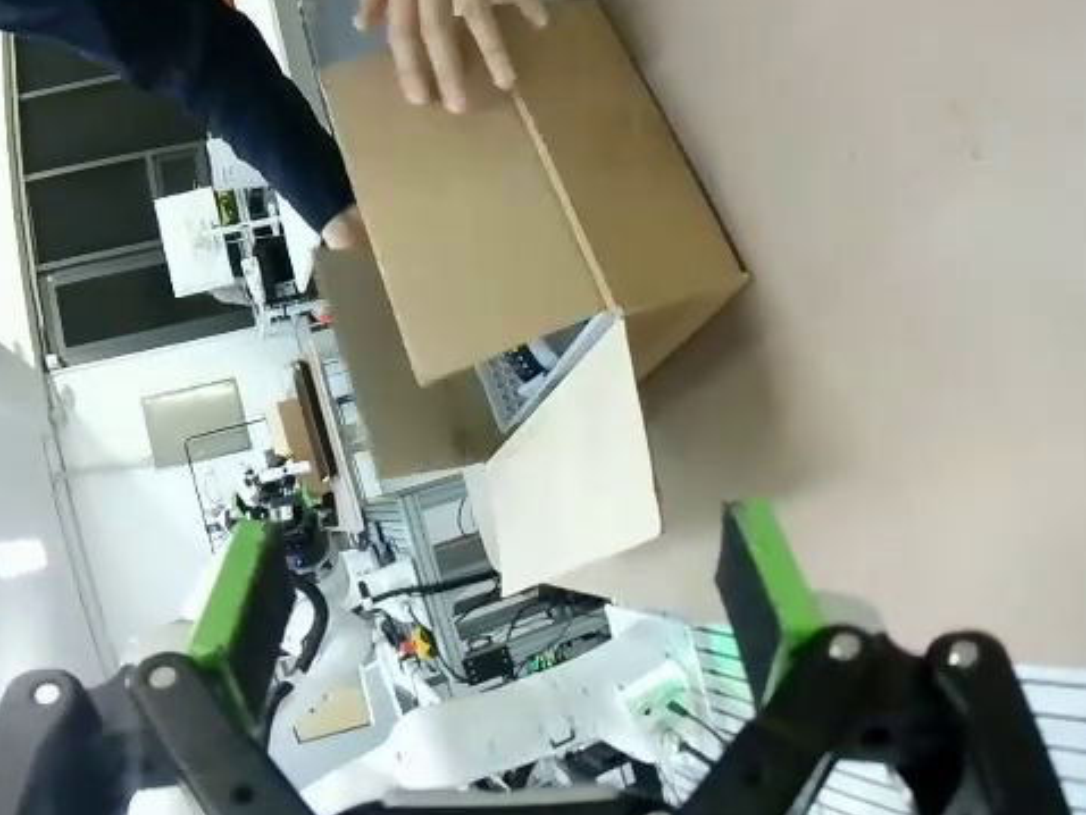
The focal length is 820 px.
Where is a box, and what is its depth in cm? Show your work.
Position in the image: (544, 212)
Edges: (470, 100), (620, 550)
Size in pixels = √((620 - 470)² + (550 - 100)²) = 474 px
Physical size ≈ 30.7 cm
Distance from the camera = focal length × physical size / size in pixels = 820 × 30.7 / 474 = 53.1 cm
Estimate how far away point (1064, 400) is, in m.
0.30
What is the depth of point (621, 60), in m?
0.56
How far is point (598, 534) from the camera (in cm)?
52.6
